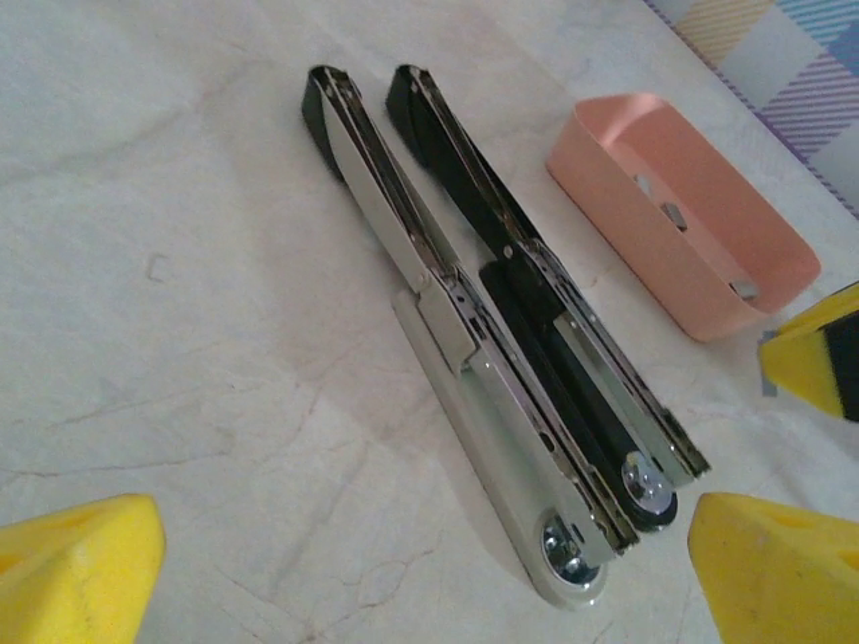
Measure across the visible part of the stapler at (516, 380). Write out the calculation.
True span ≈ 26.6 cm
Opposite edges: (306, 87), (634, 544)
Span in pixels = √((634 − 306)² + (544 − 87)²) = 563 px
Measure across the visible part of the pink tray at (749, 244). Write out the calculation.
True span ≈ 19.1 cm
Opposite edges: (577, 105), (770, 314)
Span in pixels = √((770 − 577)² + (314 − 105)²) = 284 px
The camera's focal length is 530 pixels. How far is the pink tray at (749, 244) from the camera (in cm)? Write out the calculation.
Depth = focal length × true span ÷ span in pixels = 530 × 19.1 ÷ 284 = 35.6 cm
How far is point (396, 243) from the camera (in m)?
0.247
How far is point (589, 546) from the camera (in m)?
0.191
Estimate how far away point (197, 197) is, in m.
0.241
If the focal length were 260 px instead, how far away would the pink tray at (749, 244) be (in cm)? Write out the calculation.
Depth = focal length × true span ÷ span in pixels = 260 × 19.1 ÷ 284 = 17.5 cm
